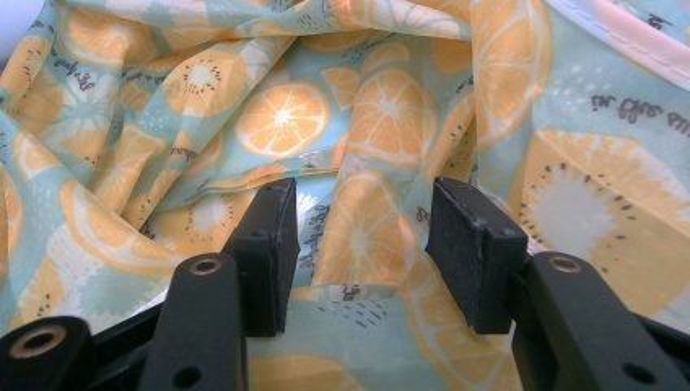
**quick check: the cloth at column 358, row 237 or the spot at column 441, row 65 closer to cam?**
cloth at column 358, row 237

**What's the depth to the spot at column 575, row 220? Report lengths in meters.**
0.093

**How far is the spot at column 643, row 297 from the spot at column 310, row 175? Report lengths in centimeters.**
12.0

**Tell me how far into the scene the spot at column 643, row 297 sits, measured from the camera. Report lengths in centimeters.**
8.2

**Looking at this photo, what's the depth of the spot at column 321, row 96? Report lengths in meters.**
0.182

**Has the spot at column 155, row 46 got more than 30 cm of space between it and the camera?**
No

